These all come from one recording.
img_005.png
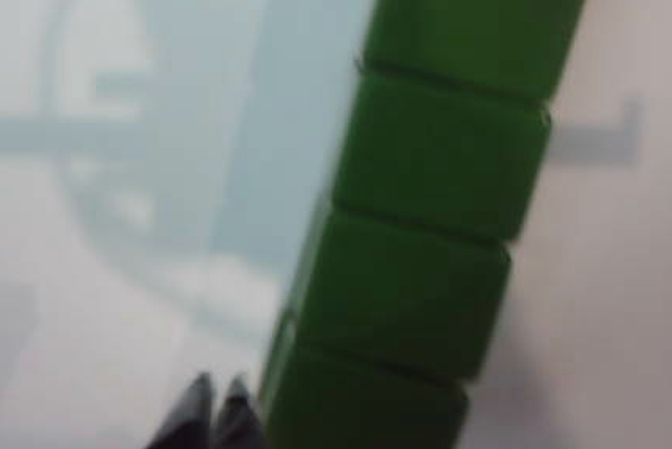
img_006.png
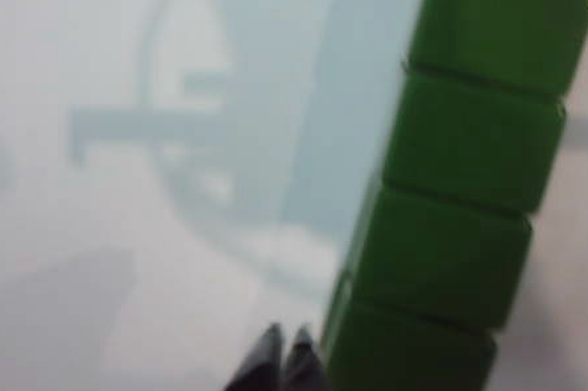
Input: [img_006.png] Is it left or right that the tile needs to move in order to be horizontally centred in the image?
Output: left
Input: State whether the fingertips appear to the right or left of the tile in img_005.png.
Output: left
